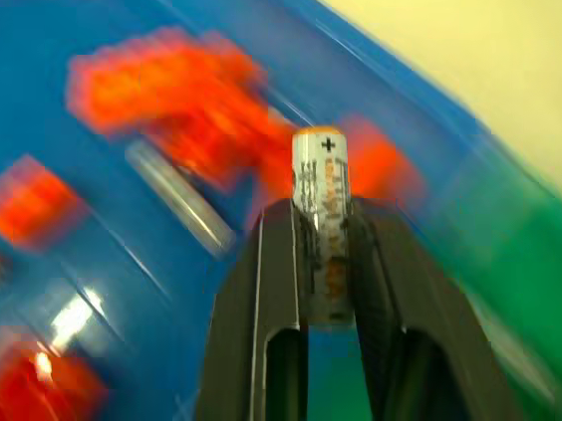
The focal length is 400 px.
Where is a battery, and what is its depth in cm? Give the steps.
Pixel: (320, 151)
Endpoints: (320, 126), (325, 325)
Span in the image = √((325 - 320)² + (325 - 126)²) = 199 px
Actual span ≈ 4.5 cm
Distance from the camera = focal length × actual span / span in the image = 400 × 4.5 / 199 = 9.0 cm
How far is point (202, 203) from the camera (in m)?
0.173
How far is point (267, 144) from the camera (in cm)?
17.8
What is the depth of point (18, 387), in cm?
14.7
